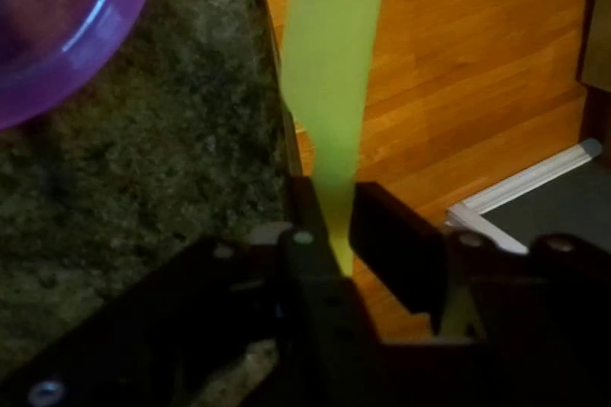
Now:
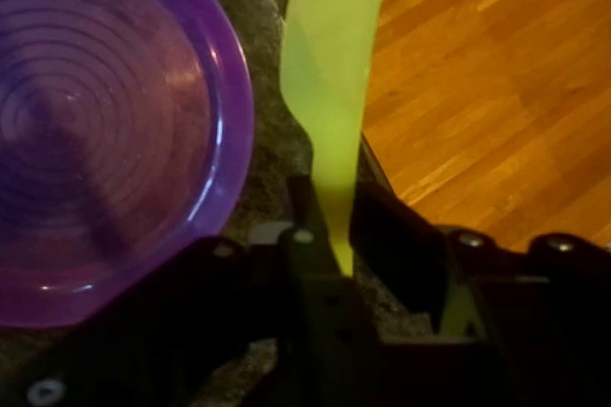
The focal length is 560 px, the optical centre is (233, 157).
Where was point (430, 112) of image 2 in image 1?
hidden
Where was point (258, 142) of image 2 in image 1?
out of view
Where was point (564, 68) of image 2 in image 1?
[460, 41]
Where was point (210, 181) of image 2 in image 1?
[92, 16]
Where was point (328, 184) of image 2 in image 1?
moved
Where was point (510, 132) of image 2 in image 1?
[397, 89]
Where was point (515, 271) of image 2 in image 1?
on the gripper
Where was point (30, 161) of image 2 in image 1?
out of view
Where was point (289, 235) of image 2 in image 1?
on the gripper
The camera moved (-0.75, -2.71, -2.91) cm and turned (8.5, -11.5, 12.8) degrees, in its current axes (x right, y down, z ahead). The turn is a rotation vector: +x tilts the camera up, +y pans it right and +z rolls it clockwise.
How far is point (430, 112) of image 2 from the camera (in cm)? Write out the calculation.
In image 1: hidden, so can't triangulate
Depth ~ 125.9 cm
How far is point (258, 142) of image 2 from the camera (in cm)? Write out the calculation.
In image 1: out of view, so can't triangulate
Depth ~ 30.0 cm
